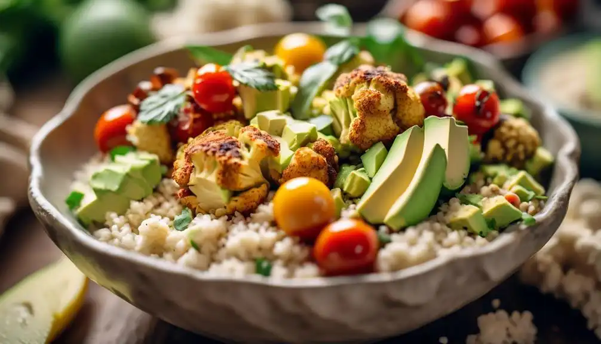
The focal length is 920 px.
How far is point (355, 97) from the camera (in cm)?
41.6
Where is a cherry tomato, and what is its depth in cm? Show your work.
Location: (303, 207)
Opposite edges: (300, 237), (306, 177)
Span in pixels = √((306 − 300)² + (237 − 177)²) = 60 px
Real span ≈ 2.6 cm
Depth = focal length × real span / span in pixels = 920 × 2.6 / 60 = 39.9 cm
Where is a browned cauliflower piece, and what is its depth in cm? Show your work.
Location: (373, 106)
Opposite edges: (332, 112), (420, 101)
Span in pixels = √((420 − 332)² + (112 − 101)²) = 89 px
Real span ≈ 4.0 cm
Depth = focal length × real span / span in pixels = 920 × 4.0 / 89 = 41.3 cm
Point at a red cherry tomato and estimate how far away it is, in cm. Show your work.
Location: (346, 247)
Opposite edges: (313, 255), (377, 240)
Span in pixels = √((377 − 313)² + (255 − 240)²) = 66 px
Real span ≈ 2.7 cm
Depth = focal length × real span / span in pixels = 920 × 2.7 / 66 = 37.6 cm
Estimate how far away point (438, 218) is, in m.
0.40
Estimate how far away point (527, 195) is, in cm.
41.9
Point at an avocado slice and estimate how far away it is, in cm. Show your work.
Location: (392, 175)
Opposite edges: (367, 219), (420, 128)
Span in pixels = √((420 − 367)² + (219 − 128)²) = 105 px
Real span ≈ 4.5 cm
Depth = focal length × real span / span in pixels = 920 × 4.5 / 105 = 39.4 cm
